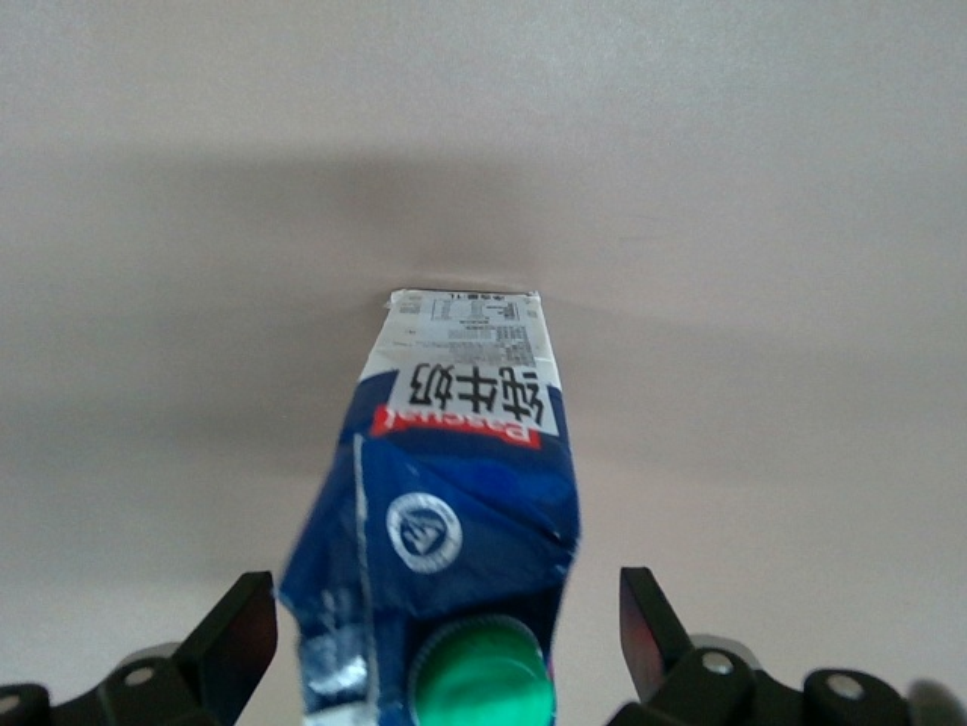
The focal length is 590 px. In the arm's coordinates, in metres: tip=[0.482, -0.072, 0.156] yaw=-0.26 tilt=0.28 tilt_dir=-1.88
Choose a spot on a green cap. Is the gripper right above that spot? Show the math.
Green cap: at (479, 681)
Where the gripper would land: (448, 578)
Gap right in the image: about 0.009 m
Gap up in the image: about 0.009 m, ignoring height (the point only appears below the landing spot because of the viewpoint)
Image right, in the arm's axes = (cos(yaw), sin(yaw)) = (cos(-0.26), sin(-0.26)) = (0.966, -0.257)
Image up, in the arm's axes = (-sin(yaw), cos(yaw)) = (0.257, 0.966)
Move = gap right * image right + gap up * image up = 0.009 * (0.966, -0.257) + 0.009 * (0.257, 0.966) = (0.011, 0.006) m
Target = tip + move = (0.482, -0.072) + (0.011, 0.006) = (0.493, -0.066) m
Length of the move = sqrt(0.011^2 + 0.006^2) = 0.013 m
Lined up (within 0.02 m)? 0.013 < 0.02, so yes
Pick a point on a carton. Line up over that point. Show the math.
Carton: at (461, 471)
Where the gripper would land: (448, 578)
Gap right in the image: about 0.005 m
Gap up in the image: about 0.039 m
Image right, in the arm's axes = (cos(yaw), sin(yaw)) = (cos(-0.26), sin(-0.26)) = (0.966, -0.257)
Image up, in the arm's axes = (-sin(yaw), cos(yaw)) = (0.257, 0.966)
Move = gap right * image right + gap up * image up = 0.005 * (0.966, -0.257) + 0.039 * (0.257, 0.966) = (0.015, 0.036) m
Target = tip + move = (0.482, -0.072) + (0.015, 0.036) = (0.497, -0.036) m
Length of the move = sqrt(0.015^2 + 0.036^2) = 0.039 m
Lined up to begin with (within 0.02 m)? 0.039 >= 0.02, so no
